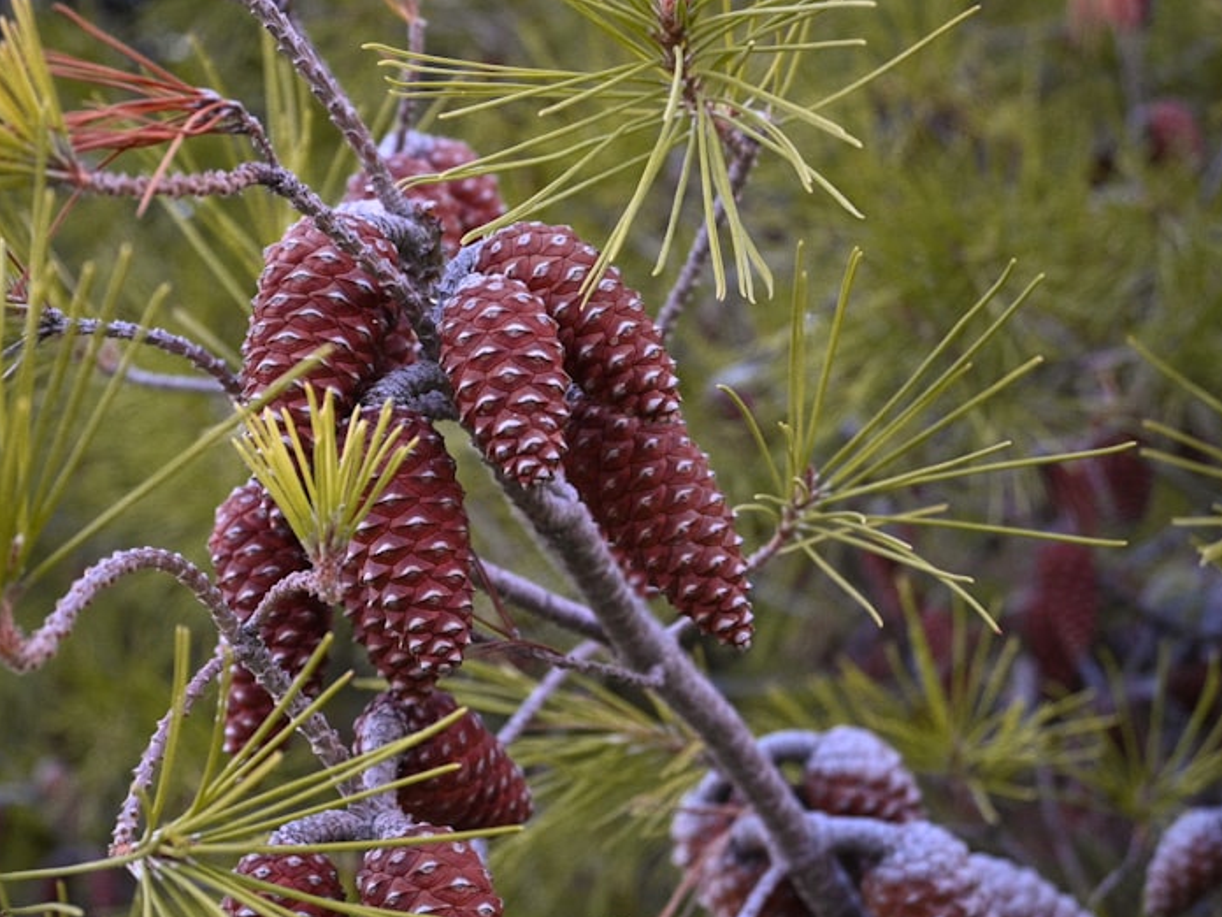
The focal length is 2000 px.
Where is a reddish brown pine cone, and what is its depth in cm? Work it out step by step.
Location: (251, 582)
Edges: (251, 480), (251, 736)
Size in the image = 736 - 480 = 256 px
True size ≈ 7.8 cm
Distance from the camera = focal length × true size / size in the image = 2000 × 7.8 / 256 = 60.9 cm
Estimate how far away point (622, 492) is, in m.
0.626
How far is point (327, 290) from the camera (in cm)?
59.9
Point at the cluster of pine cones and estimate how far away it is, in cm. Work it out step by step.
Location: (506, 394)
Edges: (216, 515), (669, 362)
Size in the image = √((669 - 216)² + (515 - 362)²) = 478 px
True size ≈ 14.5 cm
Distance from the camera = focal length × true size / size in the image = 2000 × 14.5 / 478 = 60.7 cm
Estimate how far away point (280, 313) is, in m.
0.592
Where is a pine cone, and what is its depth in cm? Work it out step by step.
Location: (413, 566)
Edges: (406, 685), (420, 415)
Size in the image = √((420 - 406)² + (685 - 415)²) = 270 px
True size ≈ 7.8 cm
Distance from the camera = focal length × true size / size in the image = 2000 × 7.8 / 270 = 57.8 cm
